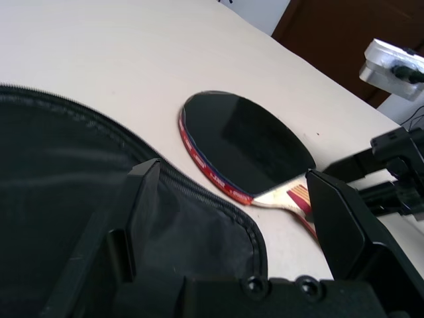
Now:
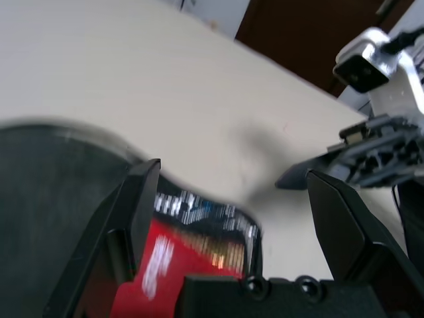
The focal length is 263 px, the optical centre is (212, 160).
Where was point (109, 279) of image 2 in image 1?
on the gripper
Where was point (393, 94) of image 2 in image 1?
out of view
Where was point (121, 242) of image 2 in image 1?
on the gripper
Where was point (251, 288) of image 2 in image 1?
on the gripper
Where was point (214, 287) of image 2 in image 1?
on the gripper
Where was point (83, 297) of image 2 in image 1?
on the gripper
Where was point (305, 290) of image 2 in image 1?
on the gripper
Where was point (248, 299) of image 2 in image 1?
on the gripper
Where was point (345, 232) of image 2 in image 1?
on the gripper
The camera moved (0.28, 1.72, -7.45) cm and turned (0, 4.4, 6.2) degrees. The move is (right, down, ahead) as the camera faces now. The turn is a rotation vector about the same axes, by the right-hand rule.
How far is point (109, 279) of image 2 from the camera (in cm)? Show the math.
In image 1: it moves with the camera, so can't triangulate
Depth ~ 7.8 cm
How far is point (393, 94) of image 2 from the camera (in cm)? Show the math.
In image 1: out of view, so can't triangulate
Depth ~ 24.8 cm
